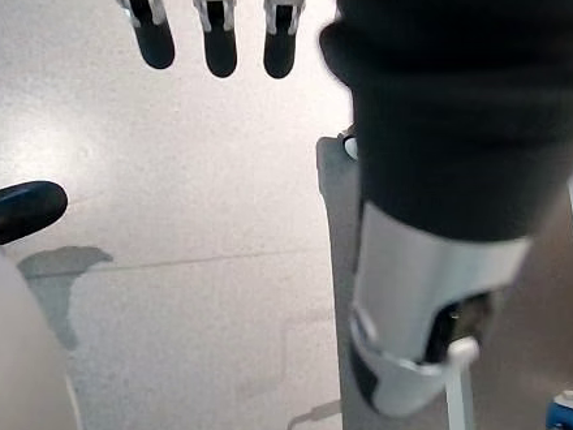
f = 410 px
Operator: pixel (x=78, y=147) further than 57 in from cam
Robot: nope
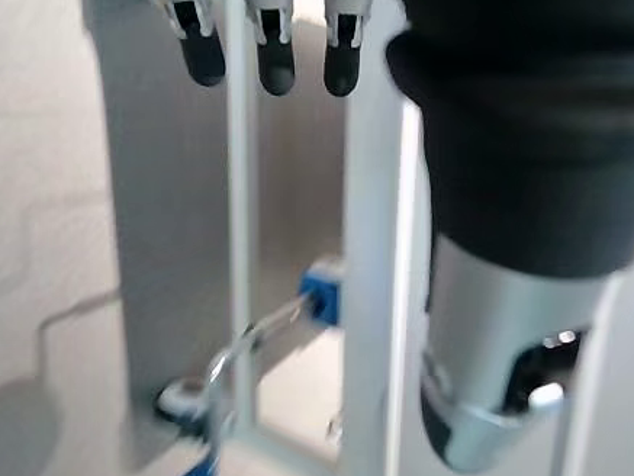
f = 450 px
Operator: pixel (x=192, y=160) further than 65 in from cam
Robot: nope
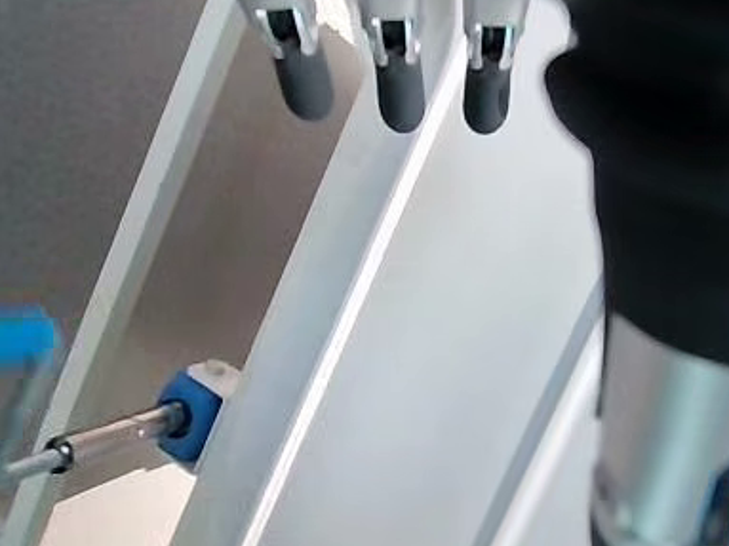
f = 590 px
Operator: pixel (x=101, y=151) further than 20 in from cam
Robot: yep
